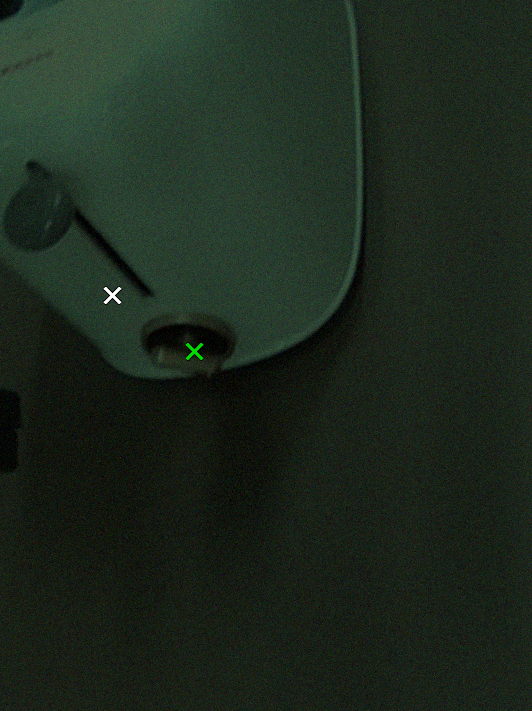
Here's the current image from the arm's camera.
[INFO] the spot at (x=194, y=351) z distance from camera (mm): 359
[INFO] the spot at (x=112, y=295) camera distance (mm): 335
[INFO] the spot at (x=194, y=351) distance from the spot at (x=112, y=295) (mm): 43
